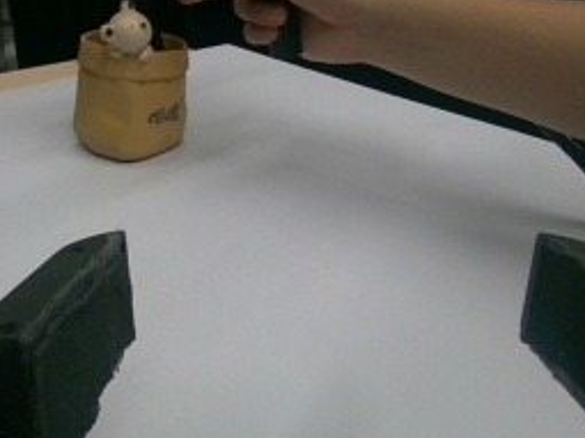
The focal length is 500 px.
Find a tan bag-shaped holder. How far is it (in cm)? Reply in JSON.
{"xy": [131, 95], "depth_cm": 33.8}
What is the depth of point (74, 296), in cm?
7.4
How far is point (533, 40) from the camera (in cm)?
28.6
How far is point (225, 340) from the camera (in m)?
0.234
